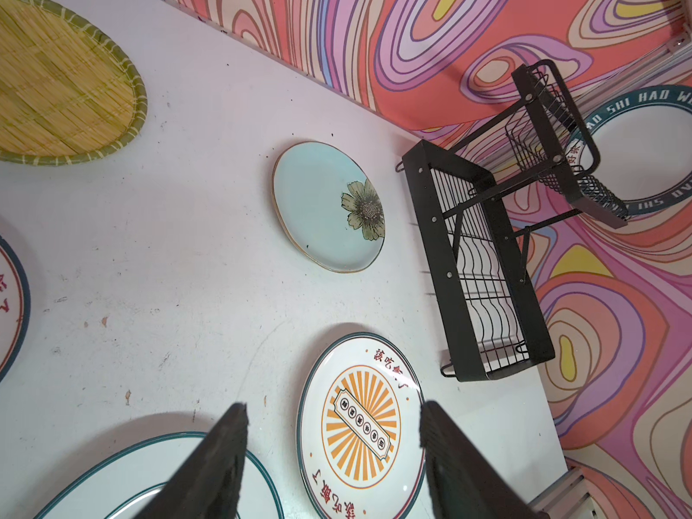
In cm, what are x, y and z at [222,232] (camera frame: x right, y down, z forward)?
(-14.3, -3.0, 33.0)

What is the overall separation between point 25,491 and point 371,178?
52.2 cm

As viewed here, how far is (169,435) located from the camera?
0.227 meters

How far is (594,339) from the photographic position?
2.151 feet

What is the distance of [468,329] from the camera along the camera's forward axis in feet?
1.457

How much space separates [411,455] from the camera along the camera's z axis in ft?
1.283

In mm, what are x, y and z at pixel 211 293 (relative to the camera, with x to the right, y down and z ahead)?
(-143, 33, 302)

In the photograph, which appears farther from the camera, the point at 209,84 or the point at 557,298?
the point at 557,298

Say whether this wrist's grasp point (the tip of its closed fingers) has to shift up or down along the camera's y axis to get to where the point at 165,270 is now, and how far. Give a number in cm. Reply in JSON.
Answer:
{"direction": "up", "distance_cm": 3.9}

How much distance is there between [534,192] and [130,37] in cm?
89.1

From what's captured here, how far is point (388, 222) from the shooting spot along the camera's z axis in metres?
0.525

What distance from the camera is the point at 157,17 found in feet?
1.203

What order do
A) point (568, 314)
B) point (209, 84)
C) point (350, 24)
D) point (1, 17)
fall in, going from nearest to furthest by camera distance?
point (1, 17) < point (209, 84) < point (350, 24) < point (568, 314)

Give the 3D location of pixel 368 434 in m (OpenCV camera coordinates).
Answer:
(0.027, 0.201, 0.360)

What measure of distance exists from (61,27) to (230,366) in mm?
362

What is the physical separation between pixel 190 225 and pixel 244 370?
157mm

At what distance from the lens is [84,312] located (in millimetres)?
235

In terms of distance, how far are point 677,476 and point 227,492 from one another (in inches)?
32.78

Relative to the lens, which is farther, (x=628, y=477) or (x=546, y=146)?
(x=628, y=477)

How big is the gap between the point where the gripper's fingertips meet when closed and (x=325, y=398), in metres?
0.267

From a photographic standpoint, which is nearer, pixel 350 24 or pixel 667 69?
pixel 350 24

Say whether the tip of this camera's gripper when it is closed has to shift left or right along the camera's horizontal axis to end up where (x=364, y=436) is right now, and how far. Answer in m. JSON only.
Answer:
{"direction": "right", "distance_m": 0.026}

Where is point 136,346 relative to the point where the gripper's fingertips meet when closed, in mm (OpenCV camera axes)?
(-182, 23, 154)

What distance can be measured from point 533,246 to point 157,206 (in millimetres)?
836

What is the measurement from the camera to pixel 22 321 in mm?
202

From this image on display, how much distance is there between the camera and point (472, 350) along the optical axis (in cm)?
43.8

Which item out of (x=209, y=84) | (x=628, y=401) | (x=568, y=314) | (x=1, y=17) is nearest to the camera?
(x=1, y=17)
